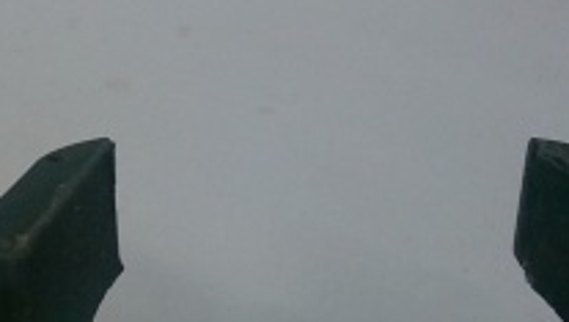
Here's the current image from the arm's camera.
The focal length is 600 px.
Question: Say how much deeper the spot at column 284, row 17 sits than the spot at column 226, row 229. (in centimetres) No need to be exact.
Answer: Something like 8 centimeters.

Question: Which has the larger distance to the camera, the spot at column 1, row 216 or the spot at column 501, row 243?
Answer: Looks like the spot at column 501, row 243.

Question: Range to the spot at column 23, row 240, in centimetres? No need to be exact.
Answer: The depth is 7 centimeters.

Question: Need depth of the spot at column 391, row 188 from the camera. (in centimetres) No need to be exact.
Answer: The camera is 21 centimeters from the spot at column 391, row 188.

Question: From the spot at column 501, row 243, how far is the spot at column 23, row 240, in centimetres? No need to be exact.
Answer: 16 centimeters or so.

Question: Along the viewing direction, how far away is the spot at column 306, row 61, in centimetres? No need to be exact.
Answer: About 25 centimeters.

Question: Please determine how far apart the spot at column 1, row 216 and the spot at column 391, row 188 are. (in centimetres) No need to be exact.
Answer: approx 15 centimeters

